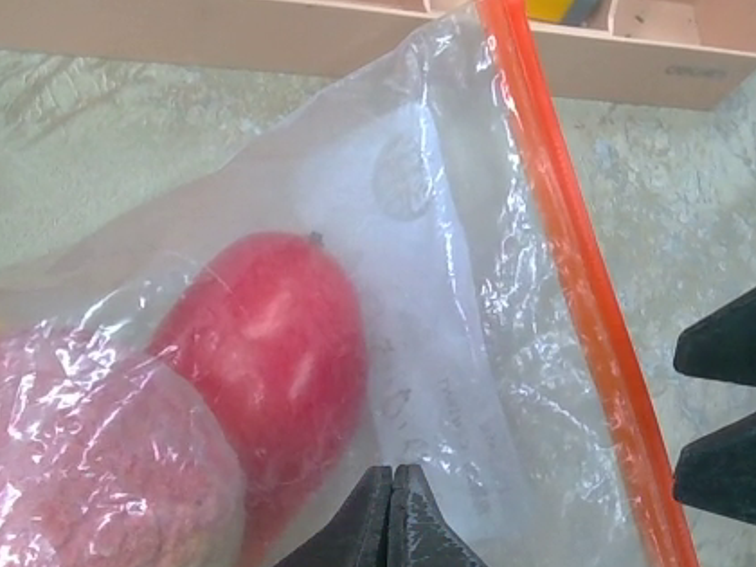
1. How far apart are the jaw tips and the glossy red fruit at (265,333)?
2.6 inches.
